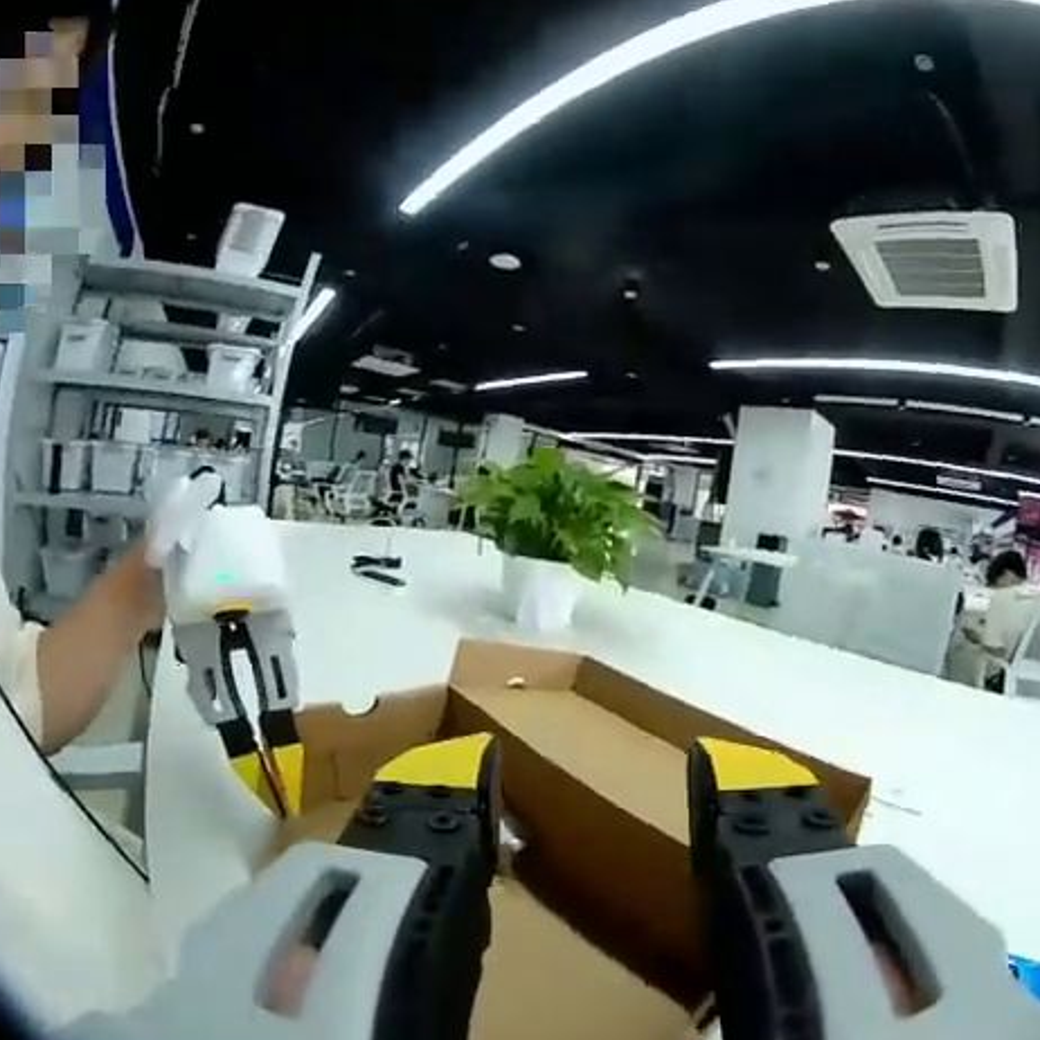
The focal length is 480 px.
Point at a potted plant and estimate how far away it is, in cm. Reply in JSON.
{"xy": [563, 521], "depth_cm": 81.6}
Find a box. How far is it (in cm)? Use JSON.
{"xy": [613, 935], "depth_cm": 21.0}
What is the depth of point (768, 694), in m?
0.664
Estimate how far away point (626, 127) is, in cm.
163.3
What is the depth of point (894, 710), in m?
0.604
